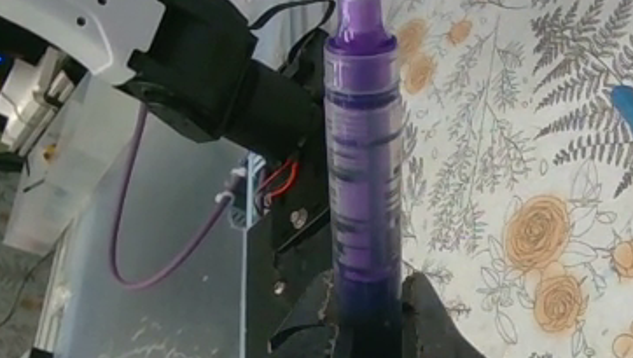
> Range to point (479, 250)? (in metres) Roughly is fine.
0.39 m
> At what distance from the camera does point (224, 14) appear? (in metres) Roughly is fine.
0.52 m
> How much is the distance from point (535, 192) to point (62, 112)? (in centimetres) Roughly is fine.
87 cm
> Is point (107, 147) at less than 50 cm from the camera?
no
